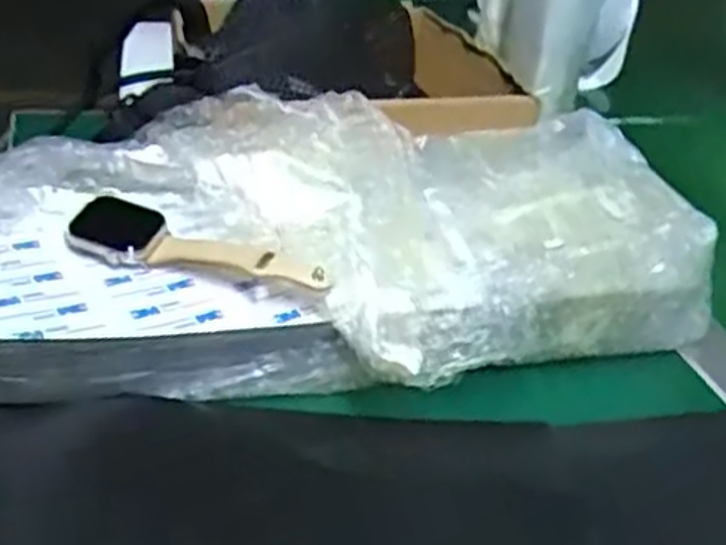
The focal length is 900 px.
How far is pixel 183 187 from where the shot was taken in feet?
1.496

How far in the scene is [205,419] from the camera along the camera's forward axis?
1.238 feet

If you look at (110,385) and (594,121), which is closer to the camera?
(110,385)

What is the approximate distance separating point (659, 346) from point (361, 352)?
0.563 ft

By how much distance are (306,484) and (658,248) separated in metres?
0.203

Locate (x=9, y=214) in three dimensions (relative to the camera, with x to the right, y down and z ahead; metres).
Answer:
(-0.171, -0.028, 0.429)

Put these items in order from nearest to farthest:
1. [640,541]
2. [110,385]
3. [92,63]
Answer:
[640,541]
[110,385]
[92,63]

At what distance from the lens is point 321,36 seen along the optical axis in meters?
0.513

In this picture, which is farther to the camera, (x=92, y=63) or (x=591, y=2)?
(x=92, y=63)

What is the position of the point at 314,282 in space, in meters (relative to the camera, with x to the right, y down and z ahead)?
(-0.022, 0.005, 0.396)

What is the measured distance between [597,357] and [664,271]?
54mm

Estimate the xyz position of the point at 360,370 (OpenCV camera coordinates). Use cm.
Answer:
(-0.1, 4.5, 41.2)

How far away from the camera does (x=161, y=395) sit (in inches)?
15.30

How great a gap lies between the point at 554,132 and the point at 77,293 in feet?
0.941

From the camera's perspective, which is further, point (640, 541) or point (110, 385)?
point (110, 385)

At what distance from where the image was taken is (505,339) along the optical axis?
395 millimetres

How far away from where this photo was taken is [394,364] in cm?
38.6

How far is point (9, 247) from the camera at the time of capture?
41.5cm

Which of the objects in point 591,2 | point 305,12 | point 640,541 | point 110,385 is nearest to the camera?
point 640,541

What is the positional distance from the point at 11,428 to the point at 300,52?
26.1 cm

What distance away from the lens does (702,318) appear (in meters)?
0.480

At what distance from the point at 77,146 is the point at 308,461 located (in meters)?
0.208

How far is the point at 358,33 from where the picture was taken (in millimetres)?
523
